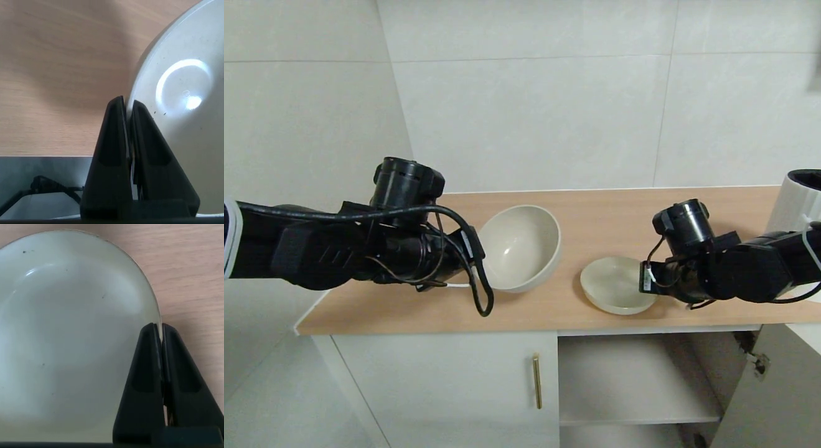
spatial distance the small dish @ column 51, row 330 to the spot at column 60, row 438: 3 inches
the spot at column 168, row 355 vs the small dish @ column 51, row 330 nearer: the spot at column 168, row 355
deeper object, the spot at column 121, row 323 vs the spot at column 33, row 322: the spot at column 33, row 322
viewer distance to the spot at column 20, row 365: 7 inches
